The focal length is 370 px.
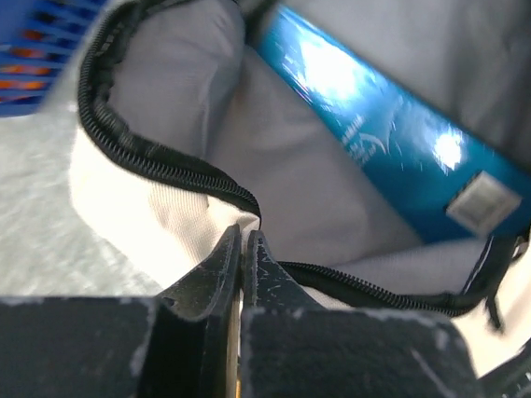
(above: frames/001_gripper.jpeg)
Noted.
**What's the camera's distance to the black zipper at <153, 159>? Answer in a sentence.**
The range from the camera to the black zipper at <153, 159> is 0.140m.

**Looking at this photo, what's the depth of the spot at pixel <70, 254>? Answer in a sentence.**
The z-distance from the camera to the spot at pixel <70, 254> is 0.369m.

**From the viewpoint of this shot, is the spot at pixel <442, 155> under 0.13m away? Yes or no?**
No.

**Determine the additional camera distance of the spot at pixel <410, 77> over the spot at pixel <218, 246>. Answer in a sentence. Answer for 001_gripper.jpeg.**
Seen from the camera, the spot at pixel <410, 77> lies further off than the spot at pixel <218, 246> by about 0.123m.

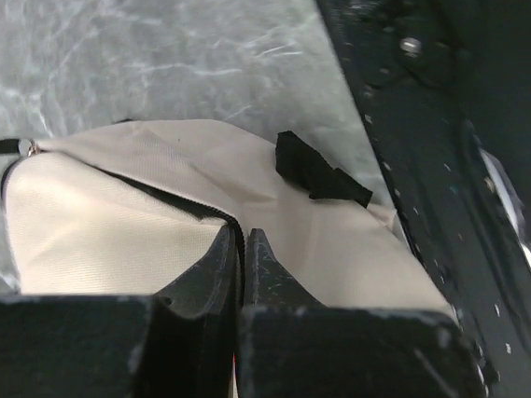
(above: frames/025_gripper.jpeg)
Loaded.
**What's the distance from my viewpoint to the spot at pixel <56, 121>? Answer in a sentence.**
From the viewpoint of this photo, the spot at pixel <56, 121> is 0.401m away.

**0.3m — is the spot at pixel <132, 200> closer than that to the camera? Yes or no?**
Yes.

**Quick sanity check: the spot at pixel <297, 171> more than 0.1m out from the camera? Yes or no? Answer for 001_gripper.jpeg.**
Yes.

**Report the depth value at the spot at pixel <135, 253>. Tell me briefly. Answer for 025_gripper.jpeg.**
The spot at pixel <135, 253> is at a depth of 0.176m.

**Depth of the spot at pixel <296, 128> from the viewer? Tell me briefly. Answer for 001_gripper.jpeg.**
The spot at pixel <296, 128> is at a depth of 0.250m.

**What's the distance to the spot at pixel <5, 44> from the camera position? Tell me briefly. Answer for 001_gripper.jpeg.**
The spot at pixel <5, 44> sits 0.246m from the camera.

